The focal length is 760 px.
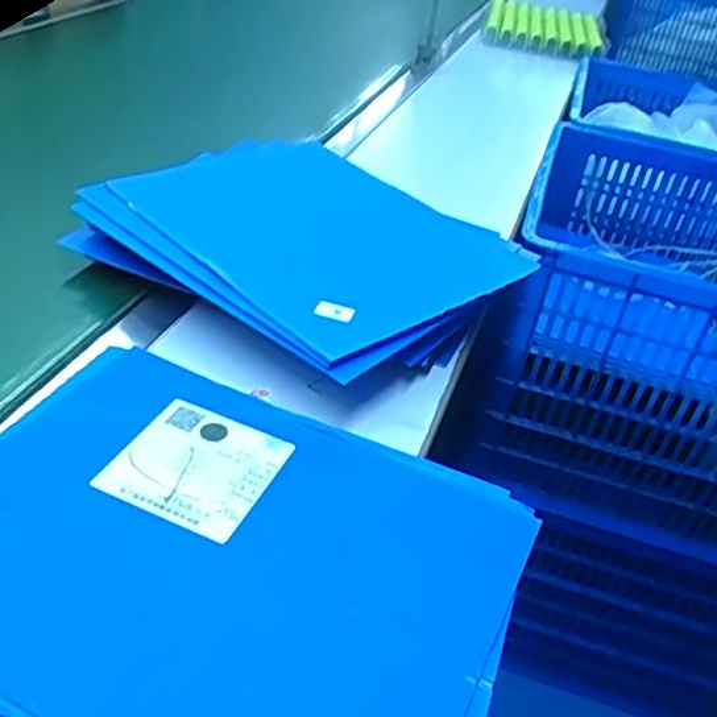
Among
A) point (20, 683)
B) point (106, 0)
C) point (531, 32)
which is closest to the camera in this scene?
point (20, 683)

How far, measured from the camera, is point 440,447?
3.563 ft

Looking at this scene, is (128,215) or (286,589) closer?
(286,589)

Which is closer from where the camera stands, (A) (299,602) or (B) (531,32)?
(A) (299,602)

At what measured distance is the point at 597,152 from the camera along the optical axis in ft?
4.187

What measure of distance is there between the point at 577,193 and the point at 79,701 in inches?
45.59

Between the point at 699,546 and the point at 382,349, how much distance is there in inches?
27.05

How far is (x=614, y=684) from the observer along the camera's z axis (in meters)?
1.272

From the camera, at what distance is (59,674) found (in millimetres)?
391

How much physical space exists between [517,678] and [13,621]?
110.3cm

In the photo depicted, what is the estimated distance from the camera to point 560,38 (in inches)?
68.17

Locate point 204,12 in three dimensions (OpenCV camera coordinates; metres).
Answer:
(-0.348, -0.784, 1.725)

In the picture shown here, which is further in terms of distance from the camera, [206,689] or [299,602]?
[299,602]

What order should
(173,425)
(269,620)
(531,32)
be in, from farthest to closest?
(531,32) > (173,425) > (269,620)

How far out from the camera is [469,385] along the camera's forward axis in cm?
103.7

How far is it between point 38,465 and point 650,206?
111.8 cm

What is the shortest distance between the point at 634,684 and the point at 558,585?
0.241 meters

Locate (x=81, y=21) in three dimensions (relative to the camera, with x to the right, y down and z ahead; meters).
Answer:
(-0.553, -0.671, 1.518)

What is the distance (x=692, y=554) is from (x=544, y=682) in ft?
1.304

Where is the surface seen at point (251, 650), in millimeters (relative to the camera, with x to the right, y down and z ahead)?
(-59, 160, 417)

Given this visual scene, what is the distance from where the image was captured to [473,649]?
0.427 m

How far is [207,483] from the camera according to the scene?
0.502 m

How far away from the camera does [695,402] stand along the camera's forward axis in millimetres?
981
